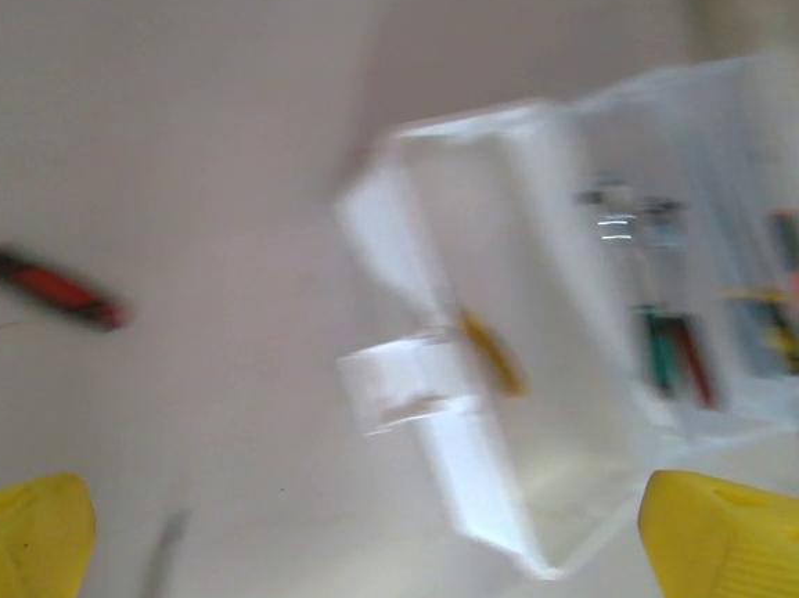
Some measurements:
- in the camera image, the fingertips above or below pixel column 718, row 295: below
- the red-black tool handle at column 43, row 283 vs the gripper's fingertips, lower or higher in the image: higher
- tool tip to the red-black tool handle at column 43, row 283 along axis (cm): 16.2
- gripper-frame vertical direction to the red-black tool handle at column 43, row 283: down
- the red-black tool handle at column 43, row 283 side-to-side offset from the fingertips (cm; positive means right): -15.0
